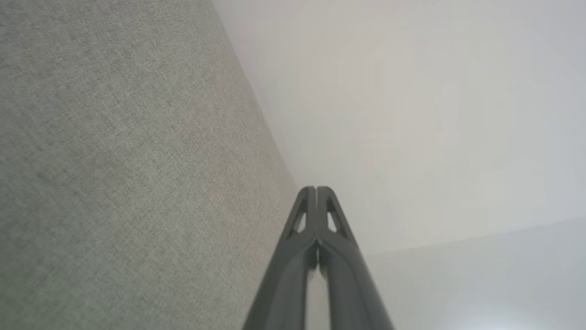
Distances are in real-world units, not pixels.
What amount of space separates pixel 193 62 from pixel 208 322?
0.218 metres

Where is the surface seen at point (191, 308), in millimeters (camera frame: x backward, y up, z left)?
(-201, -96, 68)

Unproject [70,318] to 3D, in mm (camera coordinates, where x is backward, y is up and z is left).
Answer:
(-137, -69, 100)

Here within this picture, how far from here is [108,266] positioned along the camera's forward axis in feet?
0.514

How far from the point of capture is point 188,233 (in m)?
0.210

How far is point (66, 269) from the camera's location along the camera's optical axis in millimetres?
139

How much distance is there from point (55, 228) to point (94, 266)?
2.6 centimetres

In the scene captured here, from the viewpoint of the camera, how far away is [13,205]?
0.125m

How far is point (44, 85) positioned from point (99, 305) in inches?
4.39

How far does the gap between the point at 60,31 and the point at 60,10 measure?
0.55 inches

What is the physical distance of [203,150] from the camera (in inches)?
9.71

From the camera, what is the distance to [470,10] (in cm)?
36.7

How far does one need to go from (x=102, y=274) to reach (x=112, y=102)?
9.7 cm

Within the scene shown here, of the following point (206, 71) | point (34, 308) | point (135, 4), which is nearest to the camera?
point (34, 308)

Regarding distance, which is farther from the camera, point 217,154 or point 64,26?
point 217,154

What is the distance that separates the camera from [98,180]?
159 mm

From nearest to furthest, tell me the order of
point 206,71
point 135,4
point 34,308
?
point 34,308 < point 135,4 < point 206,71

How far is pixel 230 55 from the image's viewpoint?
0.353 m

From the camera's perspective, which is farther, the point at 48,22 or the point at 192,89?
the point at 192,89

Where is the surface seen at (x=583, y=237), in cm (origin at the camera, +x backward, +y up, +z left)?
(-54.8, -16.4, -64.0)

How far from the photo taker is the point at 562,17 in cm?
34.7

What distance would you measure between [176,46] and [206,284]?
0.645 ft
